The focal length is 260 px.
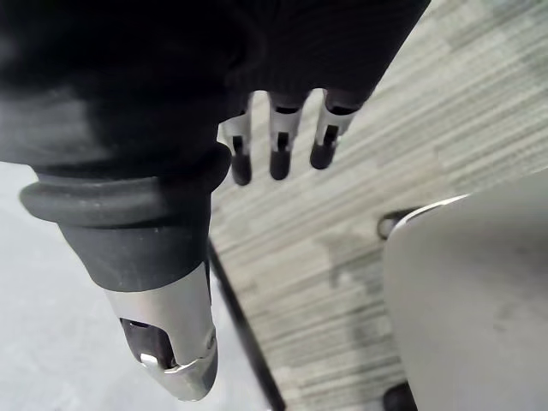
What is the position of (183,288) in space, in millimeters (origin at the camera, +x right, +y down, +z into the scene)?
(-21, 18, 65)

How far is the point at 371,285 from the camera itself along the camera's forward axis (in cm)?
54.5

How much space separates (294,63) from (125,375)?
0.448m

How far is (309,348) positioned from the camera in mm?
591

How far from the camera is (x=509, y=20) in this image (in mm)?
467

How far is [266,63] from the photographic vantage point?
7.3 centimetres

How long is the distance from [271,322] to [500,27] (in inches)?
30.47

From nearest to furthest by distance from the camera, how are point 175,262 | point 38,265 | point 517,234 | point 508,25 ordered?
point 175,262 → point 517,234 → point 38,265 → point 508,25

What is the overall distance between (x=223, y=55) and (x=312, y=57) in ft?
0.116

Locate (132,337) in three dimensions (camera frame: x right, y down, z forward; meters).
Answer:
(-0.034, 0.031, 0.066)

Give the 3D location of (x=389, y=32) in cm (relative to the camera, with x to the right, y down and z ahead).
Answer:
(3.4, -5.1, 7.0)

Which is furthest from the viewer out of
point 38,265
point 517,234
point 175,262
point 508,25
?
point 508,25

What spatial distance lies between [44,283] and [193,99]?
410 millimetres

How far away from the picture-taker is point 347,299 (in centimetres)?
56.3

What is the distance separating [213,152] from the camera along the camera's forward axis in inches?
2.42

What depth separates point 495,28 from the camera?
0.476 meters

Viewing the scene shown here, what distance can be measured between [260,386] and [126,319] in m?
0.655

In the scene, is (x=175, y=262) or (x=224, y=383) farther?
(x=224, y=383)

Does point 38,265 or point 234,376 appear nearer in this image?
point 38,265

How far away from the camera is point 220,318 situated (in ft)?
1.948

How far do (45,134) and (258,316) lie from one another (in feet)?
2.158

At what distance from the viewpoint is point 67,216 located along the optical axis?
0.162 ft
